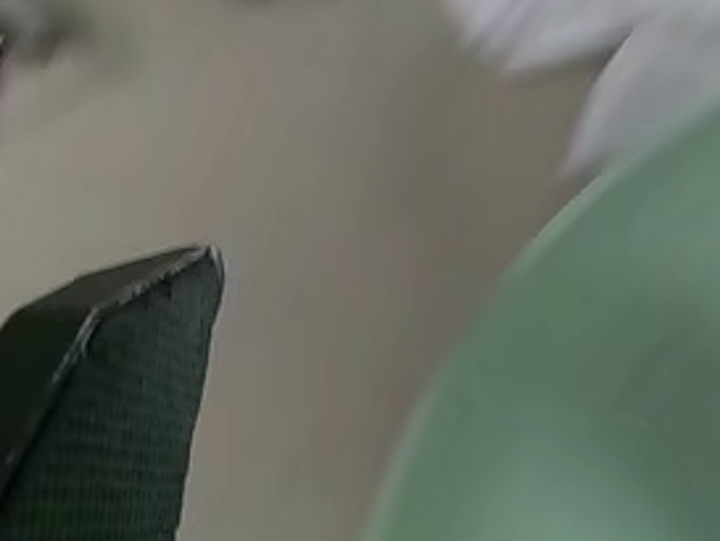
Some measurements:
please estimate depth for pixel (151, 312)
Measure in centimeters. That's 8.5 cm.
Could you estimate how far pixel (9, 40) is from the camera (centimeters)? I'd say 21.3 cm.
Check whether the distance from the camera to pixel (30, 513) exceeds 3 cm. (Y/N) Y
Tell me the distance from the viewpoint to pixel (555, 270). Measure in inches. About 5.3 in.
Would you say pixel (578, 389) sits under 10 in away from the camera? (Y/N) Y
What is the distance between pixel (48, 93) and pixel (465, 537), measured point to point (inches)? About 4.9 in, straight-line.
